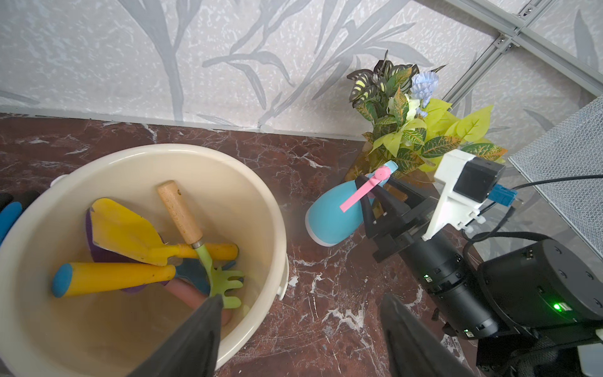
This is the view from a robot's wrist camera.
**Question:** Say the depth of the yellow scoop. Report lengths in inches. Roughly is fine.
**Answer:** Roughly 9 in.

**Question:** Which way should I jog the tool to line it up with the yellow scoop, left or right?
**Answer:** Left.

